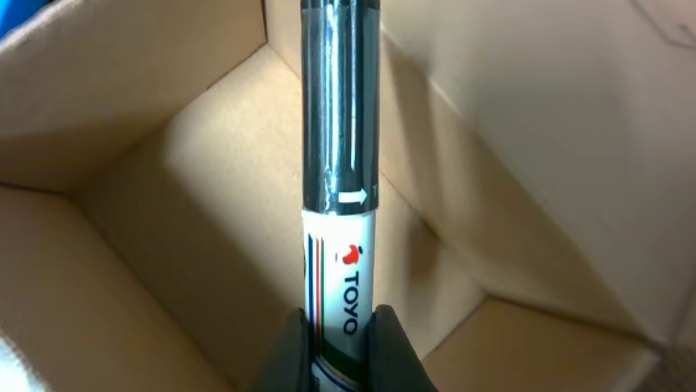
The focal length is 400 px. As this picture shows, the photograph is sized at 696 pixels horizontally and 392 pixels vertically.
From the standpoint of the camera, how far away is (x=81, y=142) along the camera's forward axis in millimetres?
162

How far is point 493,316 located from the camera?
200mm

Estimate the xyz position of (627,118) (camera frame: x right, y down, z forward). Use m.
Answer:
(0.098, -0.027, 0.142)

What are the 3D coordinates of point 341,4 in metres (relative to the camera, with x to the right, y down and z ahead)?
(-0.001, -0.034, 0.070)

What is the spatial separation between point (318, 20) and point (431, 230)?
163mm

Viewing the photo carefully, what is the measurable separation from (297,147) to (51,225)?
115 mm

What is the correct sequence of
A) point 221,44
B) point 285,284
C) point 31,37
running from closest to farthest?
point 31,37 → point 221,44 → point 285,284

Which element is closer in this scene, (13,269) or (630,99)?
(13,269)

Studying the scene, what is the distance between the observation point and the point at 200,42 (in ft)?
0.546

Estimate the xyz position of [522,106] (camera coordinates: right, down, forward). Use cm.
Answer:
(5.6, -2.9, 13.1)

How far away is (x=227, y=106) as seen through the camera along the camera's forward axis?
8.24 inches

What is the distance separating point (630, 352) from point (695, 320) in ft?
0.066

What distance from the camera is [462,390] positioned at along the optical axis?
173 mm

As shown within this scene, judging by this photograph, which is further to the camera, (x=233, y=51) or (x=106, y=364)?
(x=233, y=51)

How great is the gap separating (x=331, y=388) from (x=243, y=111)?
174 millimetres

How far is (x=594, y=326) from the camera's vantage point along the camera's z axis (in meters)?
0.146

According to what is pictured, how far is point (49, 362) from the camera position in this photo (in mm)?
106

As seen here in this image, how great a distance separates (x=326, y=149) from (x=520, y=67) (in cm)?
9.1

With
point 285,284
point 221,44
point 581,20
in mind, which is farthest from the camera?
point 285,284

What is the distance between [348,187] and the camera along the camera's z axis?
0.250ft

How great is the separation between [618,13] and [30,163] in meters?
0.233

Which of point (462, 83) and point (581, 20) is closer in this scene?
point (462, 83)

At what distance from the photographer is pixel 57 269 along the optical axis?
0.143 metres
